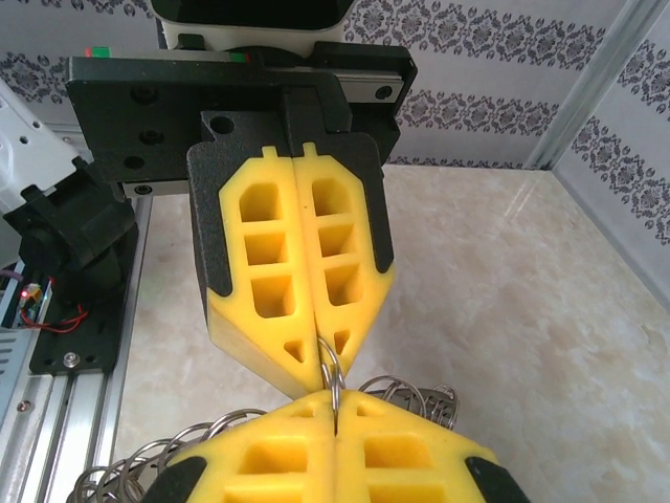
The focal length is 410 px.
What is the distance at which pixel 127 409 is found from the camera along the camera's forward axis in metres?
0.368

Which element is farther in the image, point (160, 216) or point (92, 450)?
point (160, 216)

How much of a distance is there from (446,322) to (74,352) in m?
0.399

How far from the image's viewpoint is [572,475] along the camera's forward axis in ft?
1.315

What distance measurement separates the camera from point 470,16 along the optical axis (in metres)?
0.614

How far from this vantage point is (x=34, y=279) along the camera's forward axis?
43.6 cm

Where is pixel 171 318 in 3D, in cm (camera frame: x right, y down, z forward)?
(-17.5, 6.6, 43.7)

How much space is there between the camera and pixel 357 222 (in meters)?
0.113

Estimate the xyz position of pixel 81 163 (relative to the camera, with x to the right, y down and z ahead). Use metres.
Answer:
(-0.216, -0.078, 0.346)

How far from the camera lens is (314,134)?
0.374ft

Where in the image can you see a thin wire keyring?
[333,375]

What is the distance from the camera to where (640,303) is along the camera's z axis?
1.923ft

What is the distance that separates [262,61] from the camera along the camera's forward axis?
0.123 metres

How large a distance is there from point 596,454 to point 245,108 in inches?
19.27

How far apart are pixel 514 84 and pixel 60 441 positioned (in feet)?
2.639

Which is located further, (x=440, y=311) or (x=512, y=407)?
(x=440, y=311)

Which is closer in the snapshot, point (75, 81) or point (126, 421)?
point (75, 81)

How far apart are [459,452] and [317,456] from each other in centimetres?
2.2
